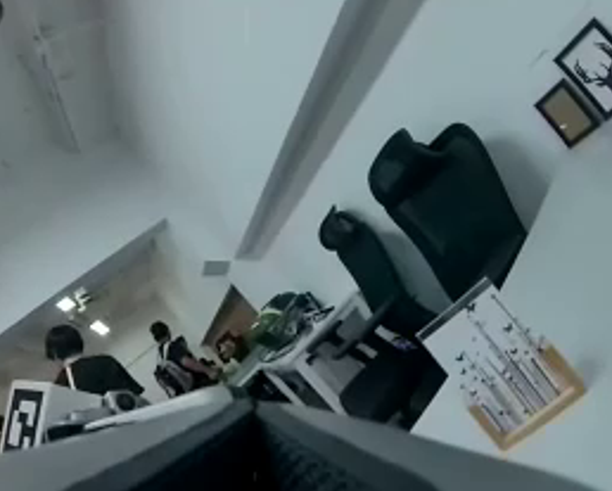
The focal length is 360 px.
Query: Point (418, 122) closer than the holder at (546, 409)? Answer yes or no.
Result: no
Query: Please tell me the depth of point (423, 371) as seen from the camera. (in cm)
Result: 134.1 centimeters
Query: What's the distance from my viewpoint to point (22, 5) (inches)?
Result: 54.6 inches
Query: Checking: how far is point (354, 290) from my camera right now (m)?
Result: 1.883 meters
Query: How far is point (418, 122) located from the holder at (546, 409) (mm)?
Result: 993 millimeters
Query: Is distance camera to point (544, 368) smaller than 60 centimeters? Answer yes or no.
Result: yes
